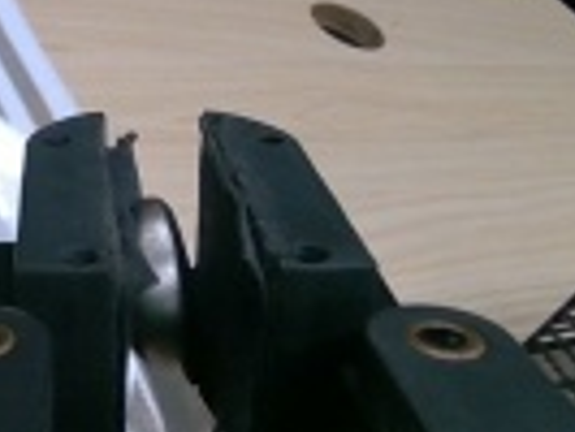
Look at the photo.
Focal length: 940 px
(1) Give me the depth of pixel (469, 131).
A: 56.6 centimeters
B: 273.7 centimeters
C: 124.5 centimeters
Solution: A
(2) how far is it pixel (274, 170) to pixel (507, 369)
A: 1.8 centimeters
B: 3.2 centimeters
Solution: B
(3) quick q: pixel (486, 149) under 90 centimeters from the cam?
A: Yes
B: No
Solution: A
